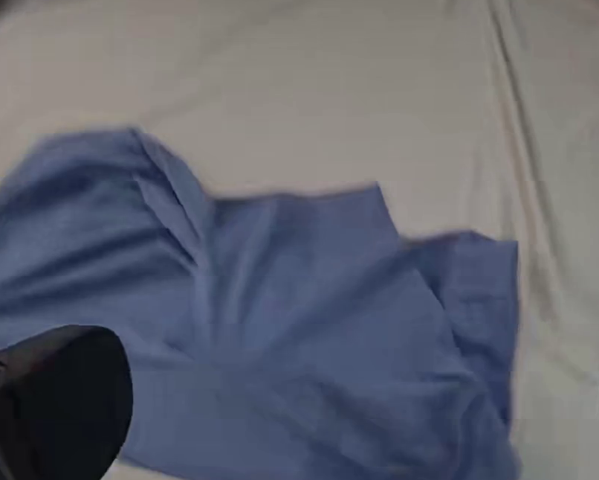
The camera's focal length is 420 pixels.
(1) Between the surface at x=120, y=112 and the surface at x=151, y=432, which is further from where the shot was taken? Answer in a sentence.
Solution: The surface at x=120, y=112 is further.
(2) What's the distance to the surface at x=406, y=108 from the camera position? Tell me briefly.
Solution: Estimated at 506 millimetres.
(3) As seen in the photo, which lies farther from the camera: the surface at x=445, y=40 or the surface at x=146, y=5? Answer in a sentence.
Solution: The surface at x=146, y=5 lies farther out.
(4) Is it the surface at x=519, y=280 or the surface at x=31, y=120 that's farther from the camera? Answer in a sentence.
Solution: The surface at x=31, y=120 is further.
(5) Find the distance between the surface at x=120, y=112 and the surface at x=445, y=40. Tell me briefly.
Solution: About 535 millimetres.
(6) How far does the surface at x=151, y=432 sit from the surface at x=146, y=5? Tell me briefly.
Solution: Around 965 millimetres, point to point.
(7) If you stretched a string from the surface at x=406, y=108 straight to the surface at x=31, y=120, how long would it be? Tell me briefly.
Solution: Somewhere around 611 millimetres.
